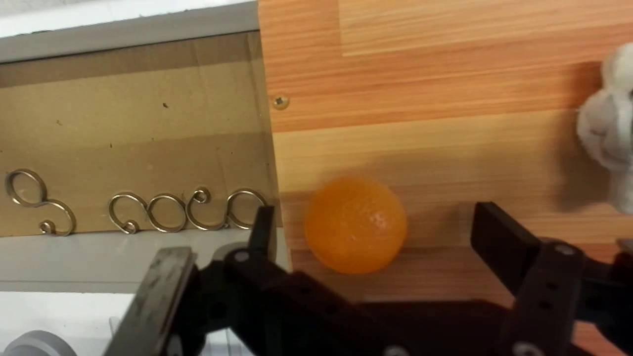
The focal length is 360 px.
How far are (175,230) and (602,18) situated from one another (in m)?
0.300

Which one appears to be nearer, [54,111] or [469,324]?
[469,324]

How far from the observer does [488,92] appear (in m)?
0.154

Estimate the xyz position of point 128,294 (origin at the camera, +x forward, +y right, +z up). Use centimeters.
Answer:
(20.9, -10.8, -6.6)

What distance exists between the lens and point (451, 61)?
0.504ft

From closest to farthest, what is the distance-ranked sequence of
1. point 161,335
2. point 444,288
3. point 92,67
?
point 161,335 < point 444,288 < point 92,67

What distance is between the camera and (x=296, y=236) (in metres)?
0.186

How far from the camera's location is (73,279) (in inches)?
9.22

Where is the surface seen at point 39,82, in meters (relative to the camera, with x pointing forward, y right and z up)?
(0.278, -0.213, 0.074)

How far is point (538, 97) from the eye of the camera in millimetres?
151

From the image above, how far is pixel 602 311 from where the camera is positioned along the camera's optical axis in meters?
0.114

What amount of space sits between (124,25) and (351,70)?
0.427ft

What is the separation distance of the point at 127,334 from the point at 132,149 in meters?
0.237

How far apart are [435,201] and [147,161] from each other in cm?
22.7

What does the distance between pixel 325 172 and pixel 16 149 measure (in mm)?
285

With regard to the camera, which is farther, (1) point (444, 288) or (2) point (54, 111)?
(2) point (54, 111)

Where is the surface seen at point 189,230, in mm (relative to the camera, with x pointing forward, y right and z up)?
(305, -107, -43)

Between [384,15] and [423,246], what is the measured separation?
0.108 m

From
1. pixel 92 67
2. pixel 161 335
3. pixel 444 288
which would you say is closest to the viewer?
pixel 161 335

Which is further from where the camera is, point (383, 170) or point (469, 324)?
point (383, 170)

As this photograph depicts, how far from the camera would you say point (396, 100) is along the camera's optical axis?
0.528 feet

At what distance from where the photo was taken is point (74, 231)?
322 millimetres

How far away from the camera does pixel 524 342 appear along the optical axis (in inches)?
2.88
